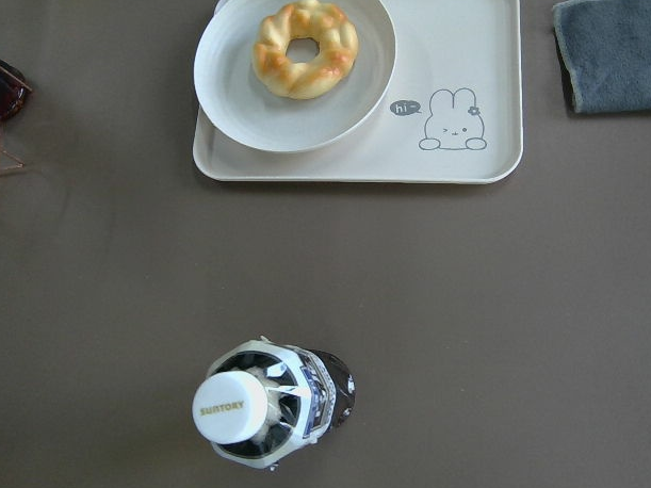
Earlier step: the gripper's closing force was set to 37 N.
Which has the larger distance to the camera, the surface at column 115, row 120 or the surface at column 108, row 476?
Probably the surface at column 115, row 120.
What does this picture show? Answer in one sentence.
It shows a tabletop from above with a bottle, a ring-shaped bread on a plate, a tray and a cloth.
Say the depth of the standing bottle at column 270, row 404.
I'd estimate 23.2 cm.
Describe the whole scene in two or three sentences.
A brown tabletop is seen from above, with a white-capped bottle standing near the bottom. At the top, a white tray with a bunny drawing holds a white plate with a ring-shaped bread on it. A folded grey-blue cloth lies at the upper right, and part of a dark object shows at the left edge.
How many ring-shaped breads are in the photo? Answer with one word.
One
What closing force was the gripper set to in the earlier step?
37 N
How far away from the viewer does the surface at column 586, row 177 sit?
Roughly 42.0 cm from the viewpoint.
